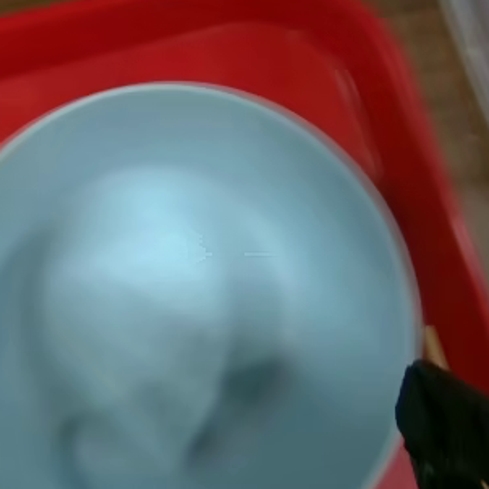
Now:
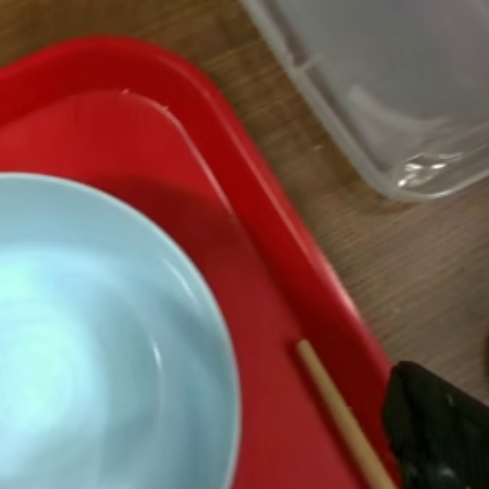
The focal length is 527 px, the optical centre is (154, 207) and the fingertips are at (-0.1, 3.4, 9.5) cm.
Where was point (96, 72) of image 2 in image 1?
[276, 4]
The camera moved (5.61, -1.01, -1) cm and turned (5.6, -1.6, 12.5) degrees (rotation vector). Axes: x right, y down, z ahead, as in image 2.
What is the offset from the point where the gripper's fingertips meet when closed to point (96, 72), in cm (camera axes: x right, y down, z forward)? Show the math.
Same point in image 1: (276, 4)
Lens distortion: small
With the camera's turn undone = (276, 4) rotated by (-5.6, 1.6, -12.5) degrees = (247, 38)
Disparity in x = 247 - 96 = 151 px
Pixels from centre = 247 - 154 = 93 px
Depth = (focal length * move right - pixels from centre * move ahead) / disparity = (527 * 5.61 - 93 * (-1)) / 151 = (2956.47 - (-93)) / 151 = 3049.47 / 151 = 20.2 cm
Right of the camera = (x - centre x) * depth / focal length = (96 - 154) * 20.2 / 527 = -2.2 cm
Down from the camera = (y - centre y) * depth / focal length = (72 - 207) * 20.2 / 527 = -5.2 cm
From the fingertips = (right, down, depth) - fingertips = (-2.2, -5.2, 20.2) - (-0.1, 3.4, 9.5) = (-2.1, -8.6, 10.7) cm
If I closed now, would that point be between the fingertips? no
